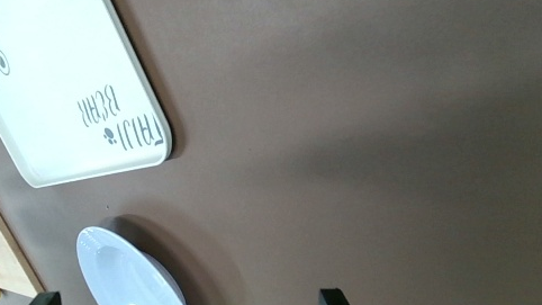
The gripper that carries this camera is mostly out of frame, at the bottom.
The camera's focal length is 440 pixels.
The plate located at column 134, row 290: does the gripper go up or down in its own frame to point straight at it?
down
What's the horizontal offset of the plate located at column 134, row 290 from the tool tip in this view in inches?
3.9 in left
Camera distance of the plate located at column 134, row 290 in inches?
22.6 in
